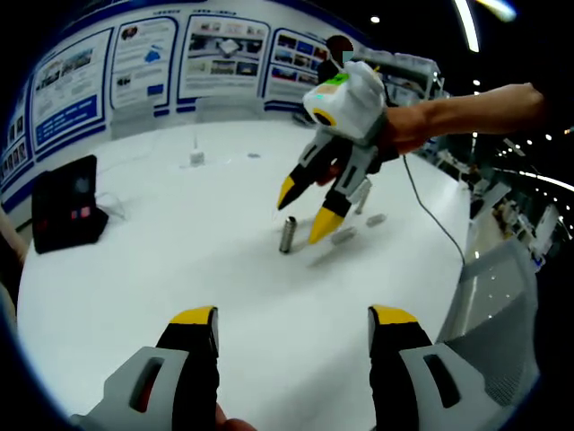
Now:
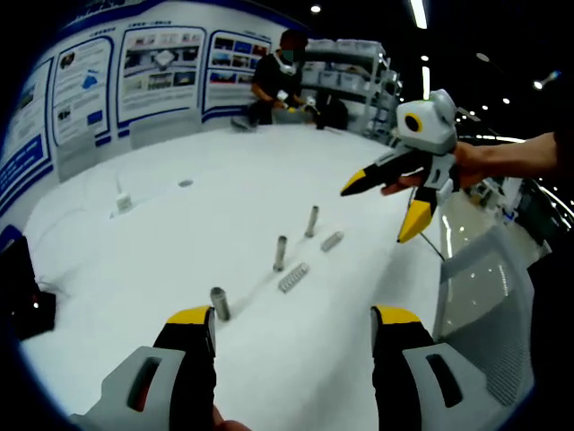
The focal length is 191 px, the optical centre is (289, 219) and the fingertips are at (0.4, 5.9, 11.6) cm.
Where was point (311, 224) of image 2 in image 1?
[363, 201]
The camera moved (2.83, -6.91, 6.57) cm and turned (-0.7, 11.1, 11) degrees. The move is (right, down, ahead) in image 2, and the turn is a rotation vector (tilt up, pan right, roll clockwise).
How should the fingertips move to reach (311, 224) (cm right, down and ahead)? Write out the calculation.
Same point in image 1: (363, 201)
Lens distortion: too large to triangulate
Depth by eye ≈ 31.8 cm
Right of the camera = (x - centre x) · depth / focal length = (311 - 289) · 31.8 / 191 = 3.7 cm
Down from the camera = (y - centre y) · depth / focal length = (224 - 219) · 31.8 / 191 = 0.8 cm
Offset = (right, down, depth) - fingertips = (3.7, 0.8, 31.8) - (0.4, 5.9, 11.6) = (3.3, -5.1, 20.2) cm
If I closed now, would that point be between the fingertips? no
